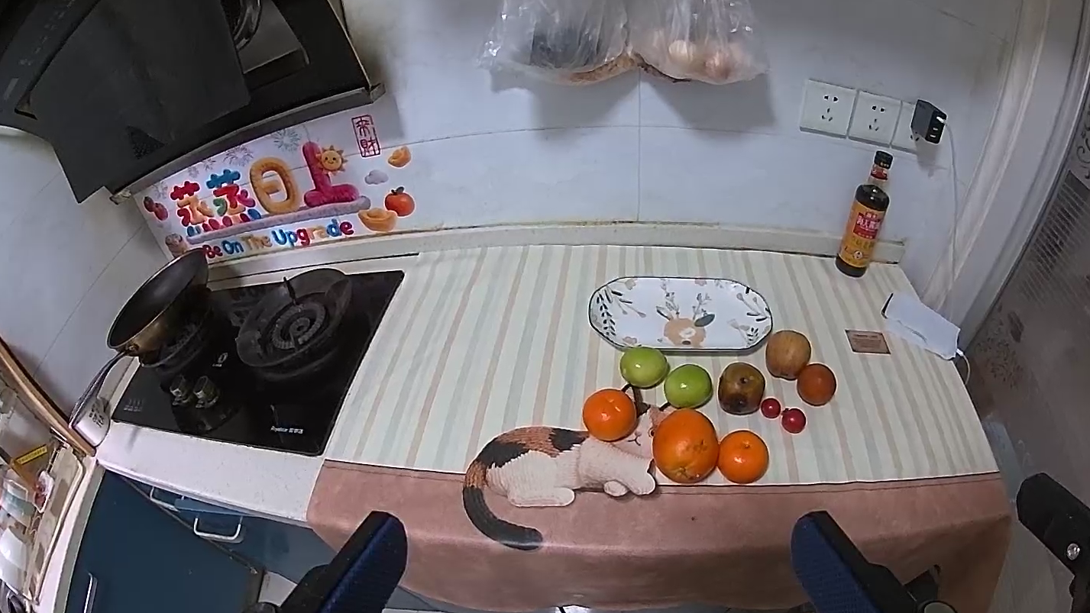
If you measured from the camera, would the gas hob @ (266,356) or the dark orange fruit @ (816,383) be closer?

The dark orange fruit.

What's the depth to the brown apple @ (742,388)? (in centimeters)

About 56.4 centimeters.

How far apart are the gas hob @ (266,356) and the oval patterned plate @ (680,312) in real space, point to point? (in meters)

About 0.708 meters.

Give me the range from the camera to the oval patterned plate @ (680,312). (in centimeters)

About 71.4 centimeters.

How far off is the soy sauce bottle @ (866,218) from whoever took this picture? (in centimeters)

About 68.3 centimeters.

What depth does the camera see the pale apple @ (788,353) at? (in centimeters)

About 60.0 centimeters.

